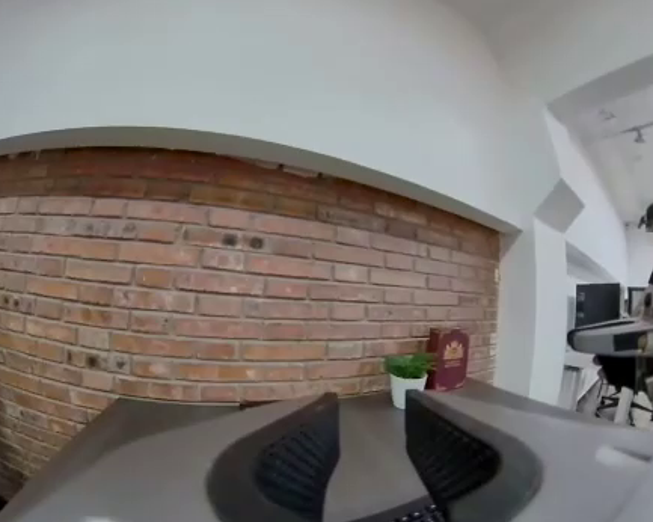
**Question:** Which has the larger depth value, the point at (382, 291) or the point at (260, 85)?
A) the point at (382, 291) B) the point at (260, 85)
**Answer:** A

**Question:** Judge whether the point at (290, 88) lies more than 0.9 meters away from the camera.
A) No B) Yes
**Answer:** A

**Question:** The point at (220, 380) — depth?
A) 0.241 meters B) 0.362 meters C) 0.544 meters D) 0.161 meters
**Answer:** C

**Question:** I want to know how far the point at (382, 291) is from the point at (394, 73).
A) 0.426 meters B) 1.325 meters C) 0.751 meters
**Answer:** C

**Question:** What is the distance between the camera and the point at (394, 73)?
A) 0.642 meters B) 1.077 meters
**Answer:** A

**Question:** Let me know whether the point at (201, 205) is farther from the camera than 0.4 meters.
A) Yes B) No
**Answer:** A

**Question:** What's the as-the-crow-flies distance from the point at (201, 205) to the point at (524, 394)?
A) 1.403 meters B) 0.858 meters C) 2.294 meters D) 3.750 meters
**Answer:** A

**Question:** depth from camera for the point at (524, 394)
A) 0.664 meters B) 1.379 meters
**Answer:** A

